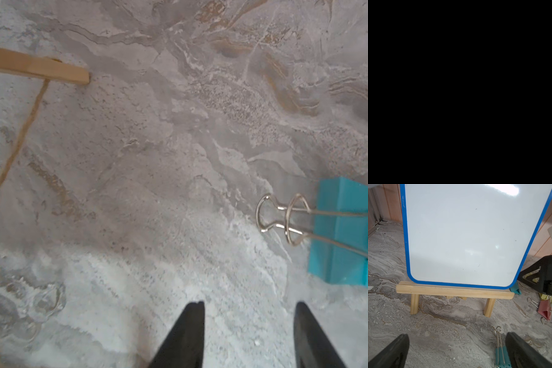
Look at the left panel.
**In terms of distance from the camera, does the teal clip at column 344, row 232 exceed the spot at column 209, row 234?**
no

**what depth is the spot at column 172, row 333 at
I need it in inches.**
3 inches

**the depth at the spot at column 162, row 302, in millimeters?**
194 millimeters

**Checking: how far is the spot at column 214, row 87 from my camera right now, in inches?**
8 inches

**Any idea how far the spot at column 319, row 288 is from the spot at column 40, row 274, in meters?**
0.20 meters

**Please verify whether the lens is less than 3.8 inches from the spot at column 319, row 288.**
no

